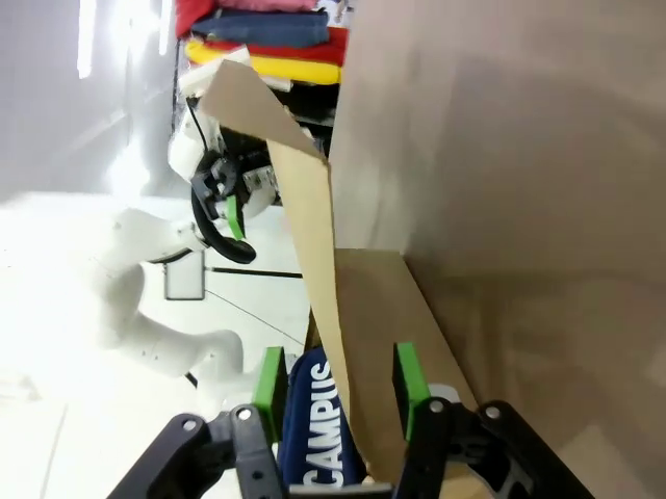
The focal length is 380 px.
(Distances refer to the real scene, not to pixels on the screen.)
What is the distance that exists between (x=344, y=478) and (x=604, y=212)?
0.271 m

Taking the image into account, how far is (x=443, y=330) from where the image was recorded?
0.294 meters

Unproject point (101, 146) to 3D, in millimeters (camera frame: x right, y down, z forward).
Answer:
(-2168, -1040, 2934)

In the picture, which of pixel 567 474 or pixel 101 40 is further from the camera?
pixel 101 40

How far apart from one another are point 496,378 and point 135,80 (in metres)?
4.409

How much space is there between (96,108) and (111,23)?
808mm

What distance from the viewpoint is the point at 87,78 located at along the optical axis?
2370 mm

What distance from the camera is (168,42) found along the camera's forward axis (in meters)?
4.085

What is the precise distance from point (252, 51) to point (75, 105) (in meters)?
1.915

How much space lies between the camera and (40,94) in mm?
1768

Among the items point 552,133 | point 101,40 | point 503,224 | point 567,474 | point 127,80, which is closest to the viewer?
point 567,474

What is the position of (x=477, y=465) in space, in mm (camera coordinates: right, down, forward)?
(43, 62, 96)

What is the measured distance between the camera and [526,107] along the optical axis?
19.5 cm

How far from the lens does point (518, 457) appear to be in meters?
0.080

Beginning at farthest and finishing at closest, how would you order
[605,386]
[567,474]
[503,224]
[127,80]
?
[127,80] > [503,224] > [605,386] > [567,474]

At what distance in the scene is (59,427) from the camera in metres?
2.115

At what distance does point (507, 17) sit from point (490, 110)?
0.070 m

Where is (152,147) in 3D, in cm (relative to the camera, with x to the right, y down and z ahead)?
(-237.2, -144.3, 437.9)

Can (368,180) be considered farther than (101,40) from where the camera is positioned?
No

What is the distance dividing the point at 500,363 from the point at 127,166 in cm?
432.2

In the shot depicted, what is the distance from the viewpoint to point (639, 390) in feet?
0.375

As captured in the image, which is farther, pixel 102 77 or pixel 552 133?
pixel 102 77

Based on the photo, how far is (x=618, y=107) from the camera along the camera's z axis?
127mm
